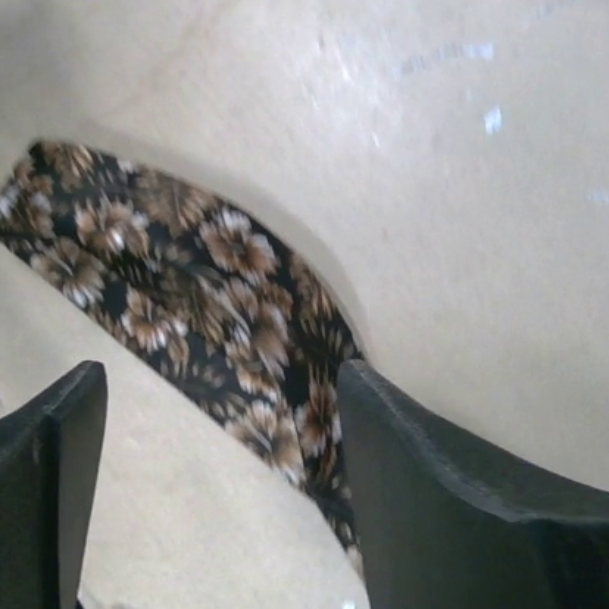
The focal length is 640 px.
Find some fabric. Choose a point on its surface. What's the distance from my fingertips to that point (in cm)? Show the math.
Where the fingertips would meet: at (221, 373), depth ~ 15.0 cm
Fabric: at (158, 256), depth ~ 22.5 cm
Forward = object depth - fingertip depth = 22.5 - 15.0 = 7.5 cm
Right of the fingertips ~ -2.3 cm
Down from the fingertips ~ -3.3 cm
Straight-line distance = sqrt(forward**2 + right**2 + down**2) = sqrt(7.5**2 + (-2.3)**2 + (-3.3)**2) = 8.5 cm
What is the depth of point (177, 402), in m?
0.236
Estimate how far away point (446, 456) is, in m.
0.089
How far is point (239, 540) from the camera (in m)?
0.229
